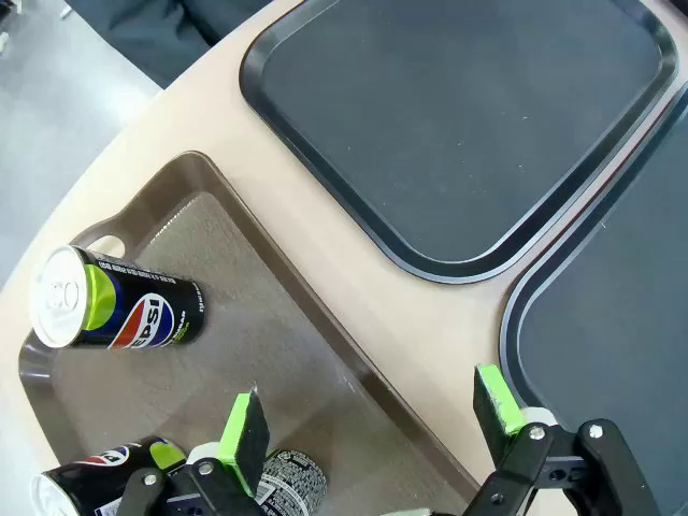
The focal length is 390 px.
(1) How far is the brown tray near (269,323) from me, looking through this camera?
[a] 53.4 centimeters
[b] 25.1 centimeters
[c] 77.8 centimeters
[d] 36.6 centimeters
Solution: [b] 25.1 centimeters
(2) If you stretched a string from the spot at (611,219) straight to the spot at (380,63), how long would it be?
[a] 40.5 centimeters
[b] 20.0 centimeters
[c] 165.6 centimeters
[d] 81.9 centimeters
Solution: [b] 20.0 centimeters
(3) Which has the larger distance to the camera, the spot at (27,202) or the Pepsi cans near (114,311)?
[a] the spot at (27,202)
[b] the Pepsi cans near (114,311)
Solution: [a] the spot at (27,202)
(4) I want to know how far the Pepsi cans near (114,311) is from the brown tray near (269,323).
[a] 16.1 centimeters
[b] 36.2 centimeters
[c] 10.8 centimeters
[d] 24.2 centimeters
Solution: [c] 10.8 centimeters
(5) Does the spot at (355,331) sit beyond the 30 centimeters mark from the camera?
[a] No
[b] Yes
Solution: [a] No
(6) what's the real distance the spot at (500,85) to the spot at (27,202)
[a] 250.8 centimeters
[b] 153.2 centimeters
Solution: [b] 153.2 centimeters
